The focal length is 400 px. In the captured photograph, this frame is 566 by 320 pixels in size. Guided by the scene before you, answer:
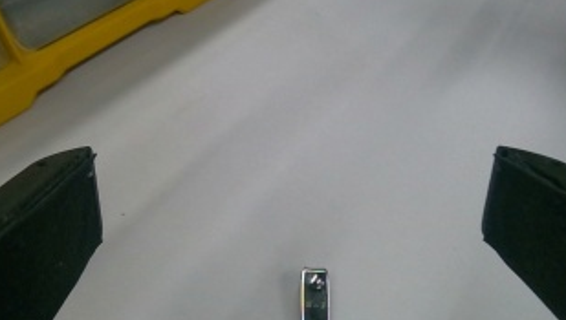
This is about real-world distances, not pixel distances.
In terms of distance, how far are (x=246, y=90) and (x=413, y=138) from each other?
0.358 ft

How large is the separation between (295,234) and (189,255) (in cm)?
5.3

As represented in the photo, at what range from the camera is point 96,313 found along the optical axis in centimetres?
16.9

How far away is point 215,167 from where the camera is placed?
0.728ft

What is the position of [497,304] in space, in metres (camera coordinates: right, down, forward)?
(0.095, 0.064, 0.189)

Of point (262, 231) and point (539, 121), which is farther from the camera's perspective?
point (539, 121)

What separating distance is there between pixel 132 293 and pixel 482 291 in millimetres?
158

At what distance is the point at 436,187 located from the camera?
8.91 inches

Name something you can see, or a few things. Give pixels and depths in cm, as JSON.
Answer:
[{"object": "small silver nail clipper", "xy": [312, 309], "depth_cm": 17.3}]

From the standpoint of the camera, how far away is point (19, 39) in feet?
0.732

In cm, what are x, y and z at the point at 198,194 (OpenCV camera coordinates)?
(-4.5, 1.8, 21.0)

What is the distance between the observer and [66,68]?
0.264 meters

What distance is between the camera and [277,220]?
205mm

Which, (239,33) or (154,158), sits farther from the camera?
(239,33)

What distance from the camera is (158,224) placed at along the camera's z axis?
0.198 meters

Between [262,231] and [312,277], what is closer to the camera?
[312,277]

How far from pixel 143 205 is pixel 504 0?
1.147ft

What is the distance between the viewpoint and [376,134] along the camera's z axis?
247 mm
